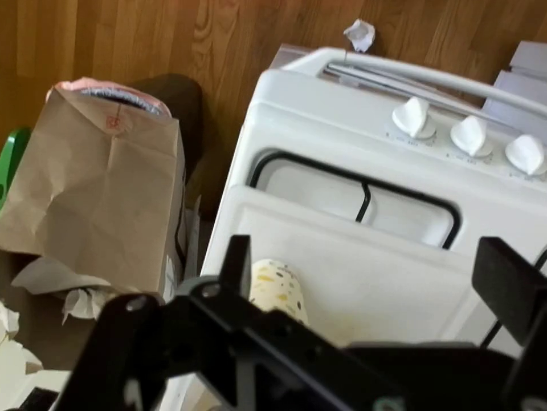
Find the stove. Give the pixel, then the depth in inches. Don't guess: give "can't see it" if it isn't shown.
(325, 120), 17.8 inches
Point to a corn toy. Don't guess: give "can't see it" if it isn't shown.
can't see it
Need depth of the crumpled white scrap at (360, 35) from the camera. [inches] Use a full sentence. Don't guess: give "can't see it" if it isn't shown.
The crumpled white scrap at (360, 35) sits 52.3 inches from the camera.
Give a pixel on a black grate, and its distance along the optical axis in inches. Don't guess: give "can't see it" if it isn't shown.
(364, 182), 17.2 inches
